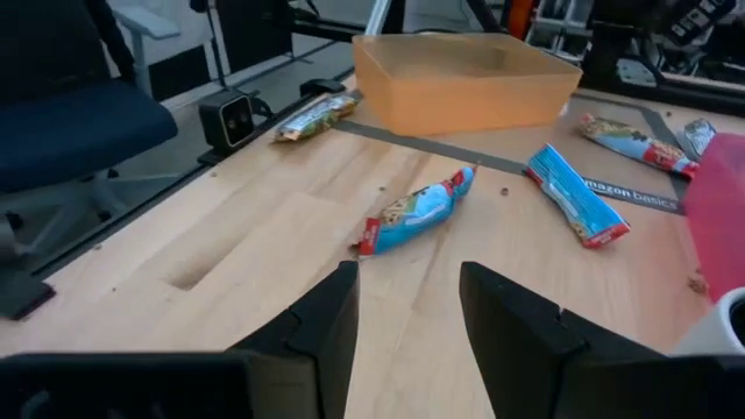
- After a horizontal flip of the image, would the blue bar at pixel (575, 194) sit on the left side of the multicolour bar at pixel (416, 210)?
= yes
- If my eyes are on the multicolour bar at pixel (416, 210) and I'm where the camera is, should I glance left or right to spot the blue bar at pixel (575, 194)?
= right
